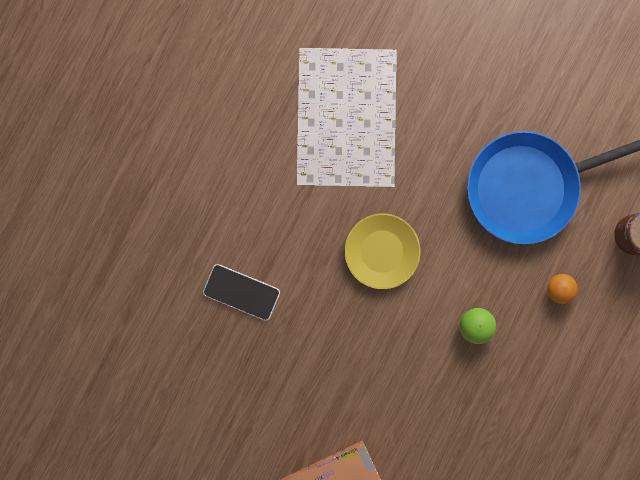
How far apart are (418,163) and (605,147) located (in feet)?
1.33

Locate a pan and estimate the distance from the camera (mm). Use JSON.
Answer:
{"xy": [529, 185], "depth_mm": 2688}

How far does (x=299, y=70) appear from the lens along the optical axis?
269.9 centimetres

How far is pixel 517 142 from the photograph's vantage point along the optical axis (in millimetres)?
2679

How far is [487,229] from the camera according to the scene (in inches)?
104.06

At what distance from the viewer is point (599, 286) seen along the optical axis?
2.69 m

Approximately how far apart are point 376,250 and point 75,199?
2.154 feet

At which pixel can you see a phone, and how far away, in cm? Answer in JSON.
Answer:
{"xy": [241, 292], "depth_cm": 267.4}

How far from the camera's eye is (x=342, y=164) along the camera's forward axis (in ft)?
8.83

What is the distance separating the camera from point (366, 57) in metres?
2.70

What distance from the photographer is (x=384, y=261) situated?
2681 millimetres

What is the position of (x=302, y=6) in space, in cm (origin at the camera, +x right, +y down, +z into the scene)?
(-3.8, -50.5, 270.4)

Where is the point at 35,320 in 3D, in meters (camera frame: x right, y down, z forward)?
(-0.610, 0.173, 2.679)

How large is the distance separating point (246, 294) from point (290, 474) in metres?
0.40

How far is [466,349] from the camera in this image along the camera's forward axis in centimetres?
267.9

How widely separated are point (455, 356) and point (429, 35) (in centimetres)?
69.5
